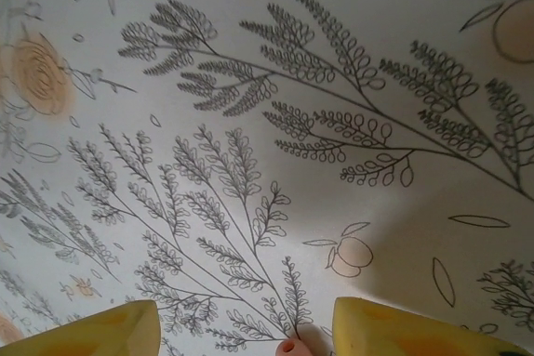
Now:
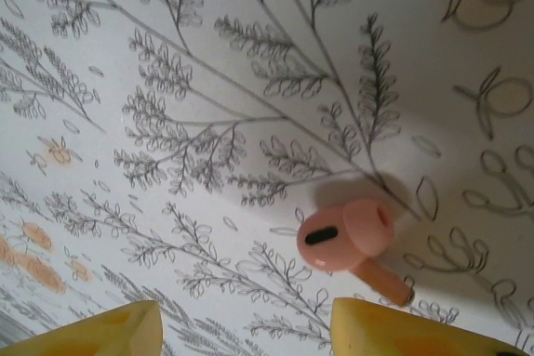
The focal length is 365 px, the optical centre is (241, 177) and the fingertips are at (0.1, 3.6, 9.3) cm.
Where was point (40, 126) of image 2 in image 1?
[73, 269]
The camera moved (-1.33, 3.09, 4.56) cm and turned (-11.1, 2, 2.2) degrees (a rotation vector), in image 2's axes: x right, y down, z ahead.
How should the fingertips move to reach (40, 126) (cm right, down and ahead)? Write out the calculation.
In image 1: (73, 269)
Lens distortion: small
Without the rotation = (73, 269) rotated by (11.1, -2, -2.2) degrees = (65, 204)
Shift in y = 204 − 126 = 78 px
Pixels from centre = 204 − 177 = 27 px
Depth = (focal length × move down − pixels from centre × move ahead) ÷ shift = (365 × 3.09 − 27 × 4.56) ÷ 78 = (1127.85 − 123.12) ÷ 78 = 1004.73 ÷ 78 = 12.9 cm
Right of the camera = (x − centre x) × depth ÷ focal length = (40 − 241) × 12.9 ÷ 365 = -7.1 cm
Down from the camera = (y − centre y) × depth ÷ focal length = (126 − 177) × 12.9 ÷ 365 = -1.8 cm
From the fingertips = (right, down, depth) − fingertips = (-7.1, -1.8, 12.9) − (0.1, 3.6, 9.3) = (-7.2, -5.4, 3.6) cm
Between the fingers? no
